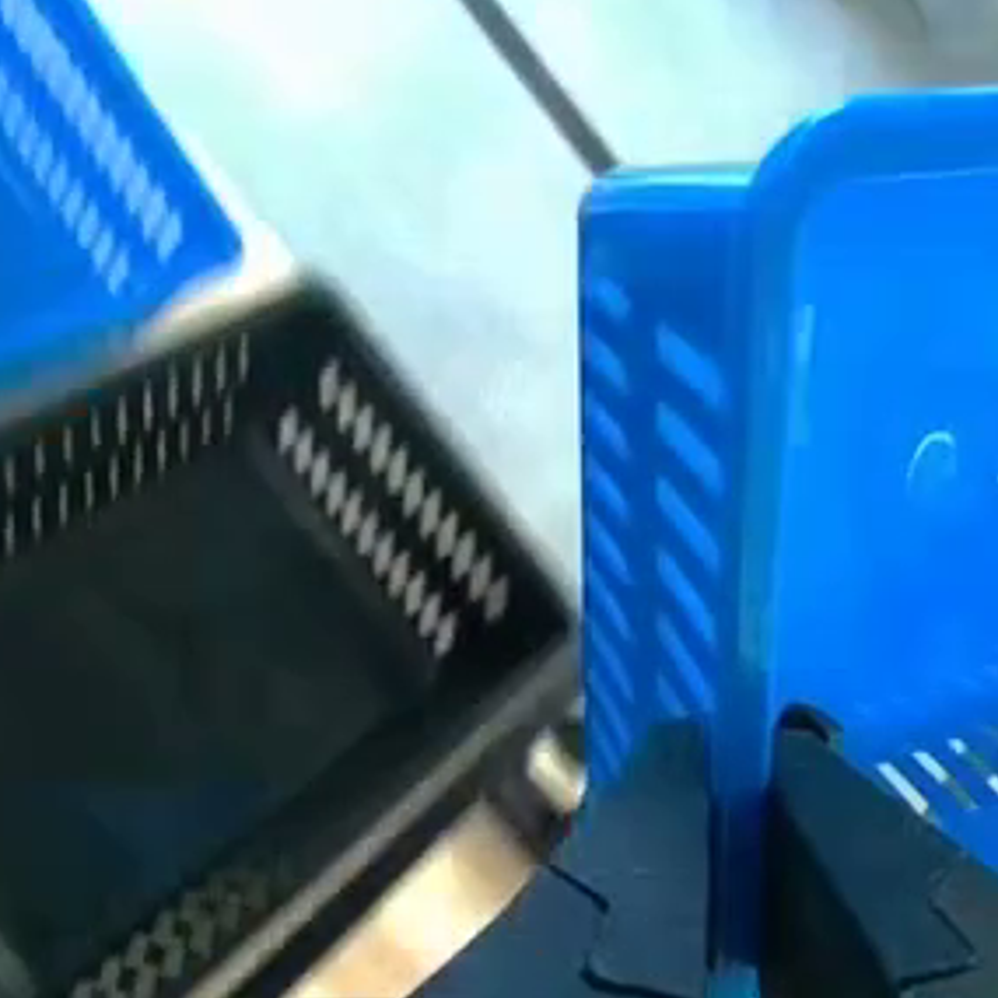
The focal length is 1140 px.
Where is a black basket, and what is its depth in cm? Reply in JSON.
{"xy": [96, 681], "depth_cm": 27.5}
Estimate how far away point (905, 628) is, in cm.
18.3
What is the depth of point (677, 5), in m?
2.20
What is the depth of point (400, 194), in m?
1.66
